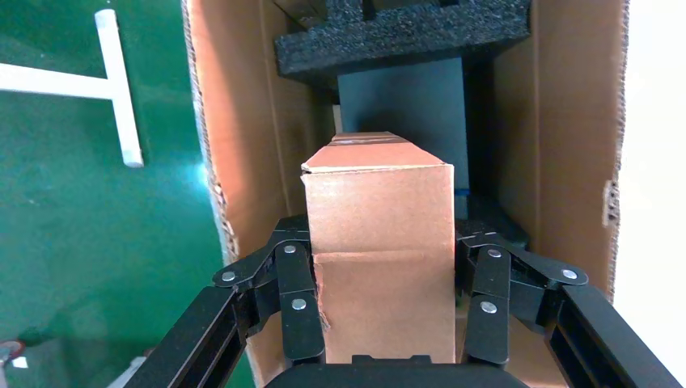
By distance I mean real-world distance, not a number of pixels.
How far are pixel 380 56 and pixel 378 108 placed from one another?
0.367 feet

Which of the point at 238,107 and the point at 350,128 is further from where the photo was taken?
the point at 350,128

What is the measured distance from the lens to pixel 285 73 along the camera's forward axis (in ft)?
1.335

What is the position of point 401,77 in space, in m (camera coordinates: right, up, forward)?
(0.077, 0.163, 0.472)

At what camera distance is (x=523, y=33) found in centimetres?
34.6

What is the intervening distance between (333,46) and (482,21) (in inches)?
6.09

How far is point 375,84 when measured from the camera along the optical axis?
0.481m

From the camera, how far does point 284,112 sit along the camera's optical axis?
427 millimetres

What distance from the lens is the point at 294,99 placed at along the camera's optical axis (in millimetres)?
464

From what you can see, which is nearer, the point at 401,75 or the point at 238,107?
the point at 238,107

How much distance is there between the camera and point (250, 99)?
1.133 feet

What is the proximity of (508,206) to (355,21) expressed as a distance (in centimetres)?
31.0

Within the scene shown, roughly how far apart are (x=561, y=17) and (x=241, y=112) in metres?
0.291

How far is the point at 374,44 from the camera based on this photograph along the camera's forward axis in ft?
1.239

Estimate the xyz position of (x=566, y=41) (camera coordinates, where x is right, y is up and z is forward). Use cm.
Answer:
(18.7, 13.2, 29.4)

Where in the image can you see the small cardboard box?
(378,243)

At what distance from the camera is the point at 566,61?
29.8cm
